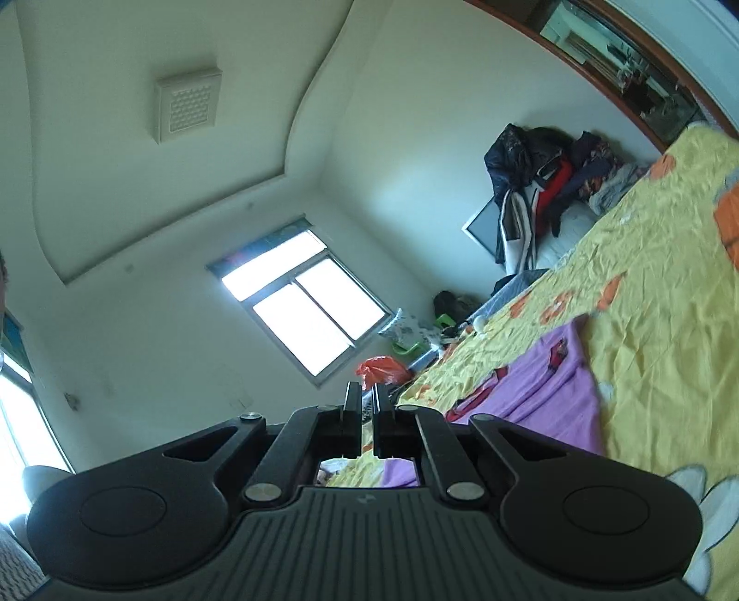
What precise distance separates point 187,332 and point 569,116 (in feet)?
11.217

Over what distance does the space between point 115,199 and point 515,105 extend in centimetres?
306.8

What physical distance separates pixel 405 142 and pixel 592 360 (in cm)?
300.7

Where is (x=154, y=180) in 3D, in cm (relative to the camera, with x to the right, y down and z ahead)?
(-163.9, -101.2, 215.7)

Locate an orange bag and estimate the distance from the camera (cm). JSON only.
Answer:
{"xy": [383, 370], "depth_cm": 214.3}

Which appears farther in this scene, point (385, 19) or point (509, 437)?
point (385, 19)

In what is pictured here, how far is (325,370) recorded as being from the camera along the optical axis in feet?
9.574

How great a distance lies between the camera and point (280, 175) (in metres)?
3.309

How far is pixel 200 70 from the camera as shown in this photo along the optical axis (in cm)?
170.0

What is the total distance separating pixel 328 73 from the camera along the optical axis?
248.8 centimetres

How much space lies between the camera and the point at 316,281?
3.378 m

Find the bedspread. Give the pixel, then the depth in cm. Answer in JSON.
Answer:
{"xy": [655, 323], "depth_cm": 26.2}

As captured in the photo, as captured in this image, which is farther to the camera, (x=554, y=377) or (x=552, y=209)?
(x=552, y=209)

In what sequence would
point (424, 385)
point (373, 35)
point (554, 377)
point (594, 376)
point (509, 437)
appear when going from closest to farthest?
point (509, 437), point (594, 376), point (554, 377), point (424, 385), point (373, 35)

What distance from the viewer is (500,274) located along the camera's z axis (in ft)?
9.957

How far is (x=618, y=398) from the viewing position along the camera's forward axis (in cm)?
24.9

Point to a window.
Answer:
[304, 296]

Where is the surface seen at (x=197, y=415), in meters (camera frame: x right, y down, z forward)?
(-1.307, 0.799, 2.340)

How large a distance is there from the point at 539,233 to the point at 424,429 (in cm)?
233.3

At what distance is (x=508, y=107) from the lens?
2116 millimetres
